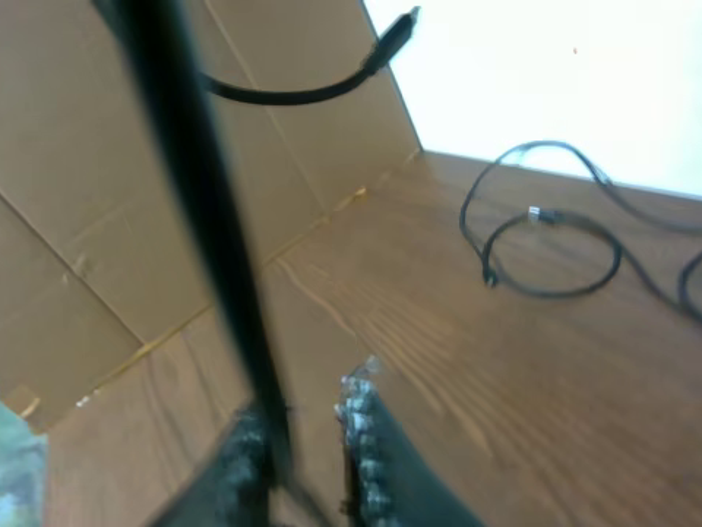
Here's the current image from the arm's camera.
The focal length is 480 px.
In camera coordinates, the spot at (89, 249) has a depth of 668 millimetres.
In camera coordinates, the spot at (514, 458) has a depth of 389 millimetres.
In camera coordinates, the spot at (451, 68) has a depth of 700 millimetres.
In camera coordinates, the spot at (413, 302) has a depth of 580 millimetres.
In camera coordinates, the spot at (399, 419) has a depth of 460 millimetres.
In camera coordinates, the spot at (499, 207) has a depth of 654 millimetres.
